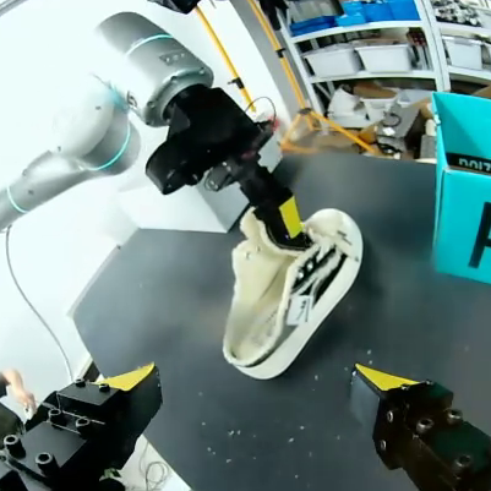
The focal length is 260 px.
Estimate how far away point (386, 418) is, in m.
0.068
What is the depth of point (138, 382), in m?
0.088
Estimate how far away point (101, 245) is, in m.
1.257
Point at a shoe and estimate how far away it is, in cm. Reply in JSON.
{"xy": [287, 295], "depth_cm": 26.0}
